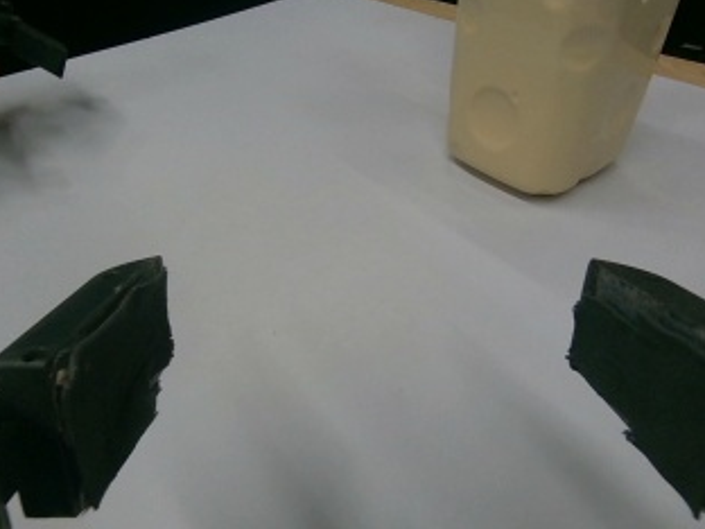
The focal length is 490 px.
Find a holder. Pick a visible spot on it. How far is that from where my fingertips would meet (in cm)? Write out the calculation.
Where the fingertips would meet: at (358, 285), depth ≈ 11.2 cm
Holder: at (552, 80), depth ≈ 22.2 cm
Ahead = object depth − fingertip depth = 22.2 − 11.2 = 11.0 cm
Right of the fingertips ≈ 9.7 cm
Down from the fingertips ≈ -8.7 cm
Straight-line distance = √(ahead² + right² + down²) = √(11.0² + 9.7² + (-8.7)²) = 17.1 cm
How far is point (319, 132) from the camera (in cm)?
35.0
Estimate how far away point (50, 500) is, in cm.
6.5
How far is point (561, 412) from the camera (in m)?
0.18
